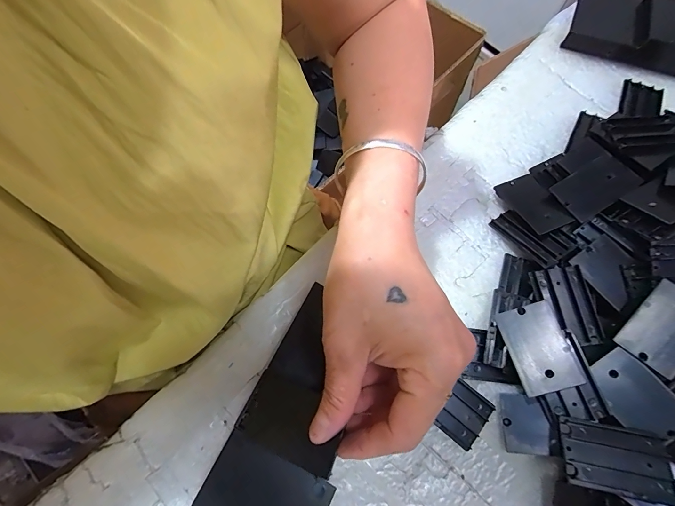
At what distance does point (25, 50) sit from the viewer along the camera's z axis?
0.328 feet

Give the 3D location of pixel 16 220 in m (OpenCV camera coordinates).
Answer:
(-0.103, -0.010, 0.112)

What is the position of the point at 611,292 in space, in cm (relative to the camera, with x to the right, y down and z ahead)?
(19.3, 2.8, 24.6)

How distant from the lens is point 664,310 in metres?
0.228

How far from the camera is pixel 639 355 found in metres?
0.221

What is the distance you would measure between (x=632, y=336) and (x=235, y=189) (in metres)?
0.259

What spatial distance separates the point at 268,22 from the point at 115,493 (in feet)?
0.927

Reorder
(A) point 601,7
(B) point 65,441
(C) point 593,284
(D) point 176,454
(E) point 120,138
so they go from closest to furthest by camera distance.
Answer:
(E) point 120,138, (D) point 176,454, (C) point 593,284, (A) point 601,7, (B) point 65,441

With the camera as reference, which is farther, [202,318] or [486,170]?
[486,170]

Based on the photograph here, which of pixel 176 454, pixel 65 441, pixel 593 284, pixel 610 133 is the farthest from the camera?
pixel 65 441

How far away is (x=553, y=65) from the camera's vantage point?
340 millimetres

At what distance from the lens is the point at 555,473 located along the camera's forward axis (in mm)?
229

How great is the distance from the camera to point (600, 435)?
8.16 inches

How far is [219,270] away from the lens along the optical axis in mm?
193

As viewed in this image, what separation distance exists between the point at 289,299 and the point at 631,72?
1.275ft

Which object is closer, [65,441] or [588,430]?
[588,430]

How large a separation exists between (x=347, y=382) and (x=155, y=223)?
115 millimetres

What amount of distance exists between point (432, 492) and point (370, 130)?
23.4cm

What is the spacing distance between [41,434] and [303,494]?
83.7 centimetres

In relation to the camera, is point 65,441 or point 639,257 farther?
point 65,441

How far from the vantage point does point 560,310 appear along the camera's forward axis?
0.796 feet

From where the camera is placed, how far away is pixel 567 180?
0.281m

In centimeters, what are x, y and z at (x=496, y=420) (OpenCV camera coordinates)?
(10.8, 11.3, 23.6)
